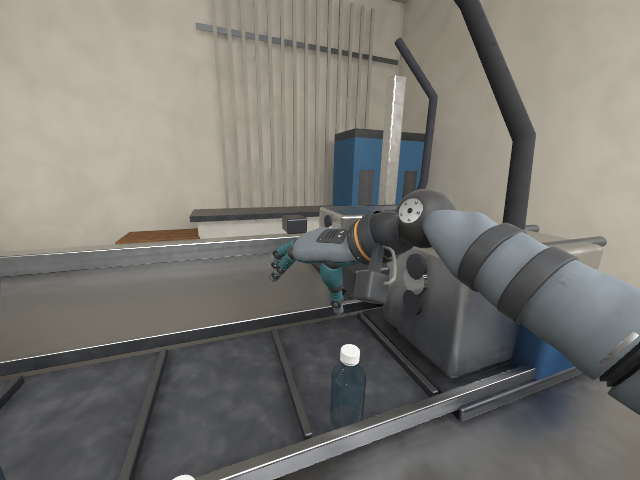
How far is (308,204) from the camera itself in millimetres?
3310

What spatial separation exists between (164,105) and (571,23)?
3.241m

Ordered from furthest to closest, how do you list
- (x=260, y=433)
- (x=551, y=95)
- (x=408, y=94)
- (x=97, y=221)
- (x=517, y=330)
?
(x=408, y=94)
(x=97, y=221)
(x=551, y=95)
(x=517, y=330)
(x=260, y=433)

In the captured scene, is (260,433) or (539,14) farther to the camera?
(539,14)

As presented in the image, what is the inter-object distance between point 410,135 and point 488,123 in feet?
2.275

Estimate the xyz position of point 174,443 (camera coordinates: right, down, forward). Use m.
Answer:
(-0.239, 0.334, 0.433)

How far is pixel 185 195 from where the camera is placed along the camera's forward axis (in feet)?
9.226

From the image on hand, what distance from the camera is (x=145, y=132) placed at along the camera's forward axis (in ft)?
8.395

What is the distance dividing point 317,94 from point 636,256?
2911 millimetres

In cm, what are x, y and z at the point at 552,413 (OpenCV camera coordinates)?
(45.4, 33.9, 51.5)

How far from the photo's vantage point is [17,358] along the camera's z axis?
0.557 metres

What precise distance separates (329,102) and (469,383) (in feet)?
10.242

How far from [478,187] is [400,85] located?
1.415 meters

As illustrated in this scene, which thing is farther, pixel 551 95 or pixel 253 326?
pixel 551 95

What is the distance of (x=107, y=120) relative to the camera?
8.000 ft

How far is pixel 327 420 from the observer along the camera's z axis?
0.478 metres

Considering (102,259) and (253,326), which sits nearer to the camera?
(253,326)

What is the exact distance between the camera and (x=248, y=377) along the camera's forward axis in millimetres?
573

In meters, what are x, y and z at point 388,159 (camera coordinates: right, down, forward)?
(0.400, -0.470, 1.538)

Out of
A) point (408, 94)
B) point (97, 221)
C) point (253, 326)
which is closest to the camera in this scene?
point (253, 326)

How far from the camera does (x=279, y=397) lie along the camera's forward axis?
524 millimetres

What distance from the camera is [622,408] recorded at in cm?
52.9

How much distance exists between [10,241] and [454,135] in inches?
168.70
